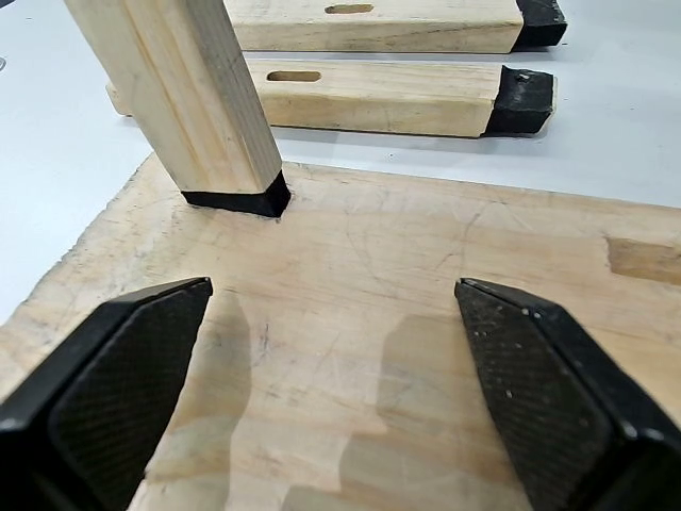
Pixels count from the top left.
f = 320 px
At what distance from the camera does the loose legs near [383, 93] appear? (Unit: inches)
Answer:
About 5.7 inches.
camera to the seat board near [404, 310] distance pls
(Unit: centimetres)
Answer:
About 10.1 centimetres.
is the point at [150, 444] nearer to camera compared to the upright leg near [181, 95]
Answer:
Yes.
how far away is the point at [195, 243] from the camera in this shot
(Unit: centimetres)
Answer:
About 11.8 centimetres.
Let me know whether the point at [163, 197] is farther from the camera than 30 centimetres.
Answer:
No.
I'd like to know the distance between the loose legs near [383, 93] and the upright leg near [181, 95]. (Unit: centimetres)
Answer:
About 8.8 centimetres.
